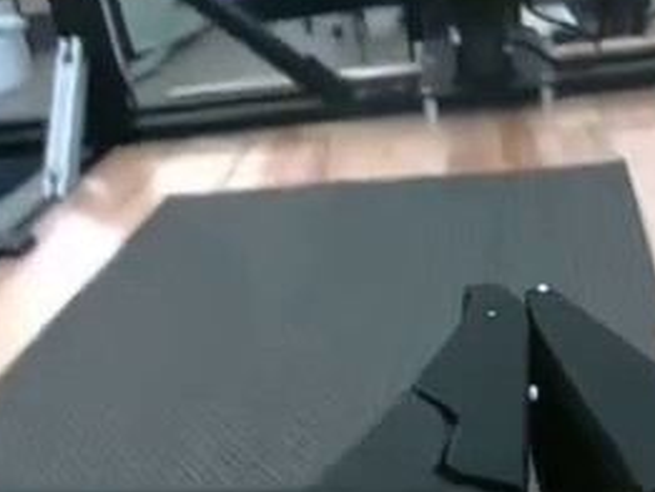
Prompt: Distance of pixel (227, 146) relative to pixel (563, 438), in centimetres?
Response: About 68.8 cm apart.

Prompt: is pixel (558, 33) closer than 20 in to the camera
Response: No

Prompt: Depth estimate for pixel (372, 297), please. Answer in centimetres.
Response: 46.5 cm from the camera.

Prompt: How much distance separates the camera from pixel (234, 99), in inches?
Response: 31.9 in, roughly.

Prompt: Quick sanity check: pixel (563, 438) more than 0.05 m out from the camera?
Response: Yes

